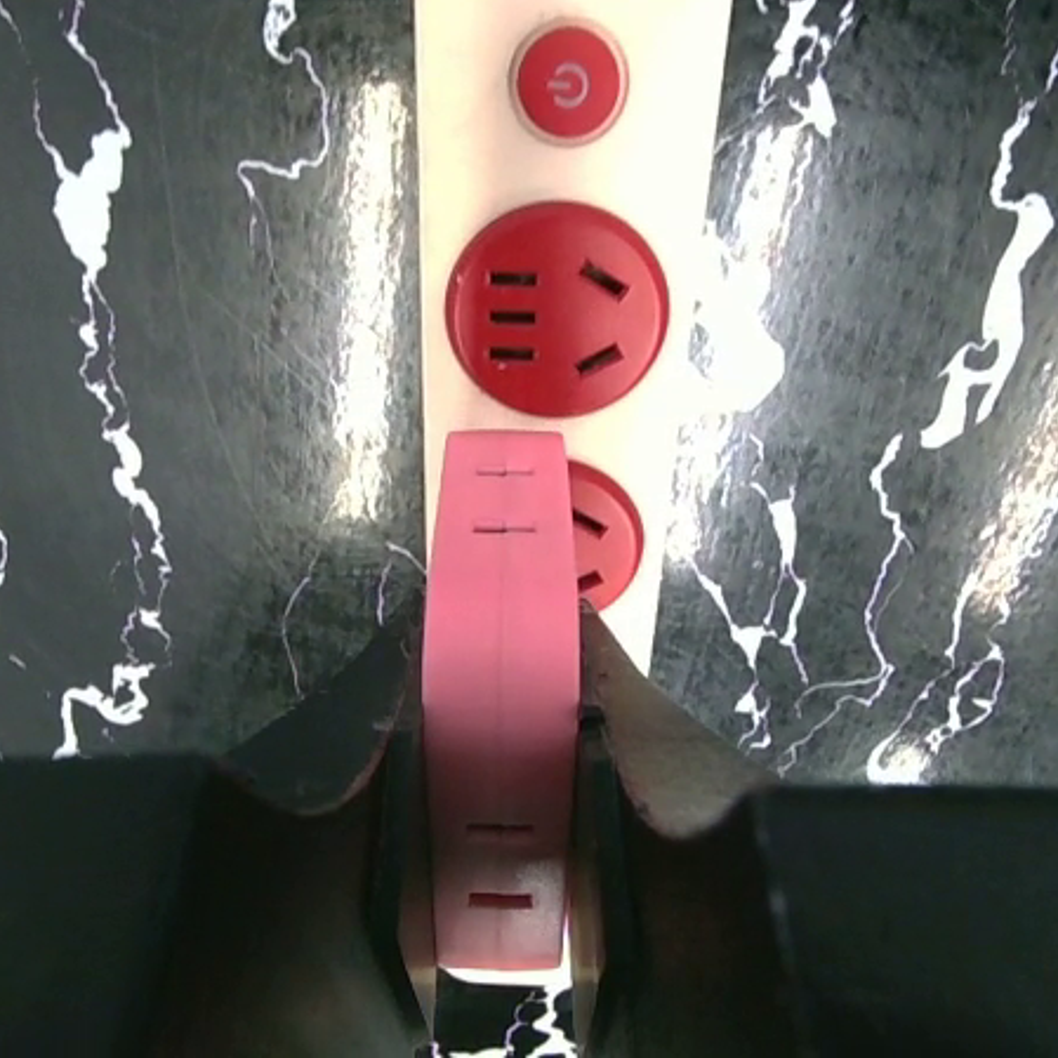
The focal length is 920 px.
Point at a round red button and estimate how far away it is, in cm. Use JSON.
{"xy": [566, 69], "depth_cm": 13.3}
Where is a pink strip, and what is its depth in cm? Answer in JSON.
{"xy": [503, 587], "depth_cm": 10.9}
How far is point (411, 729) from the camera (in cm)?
9.1
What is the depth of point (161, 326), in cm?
18.5
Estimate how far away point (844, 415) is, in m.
0.19
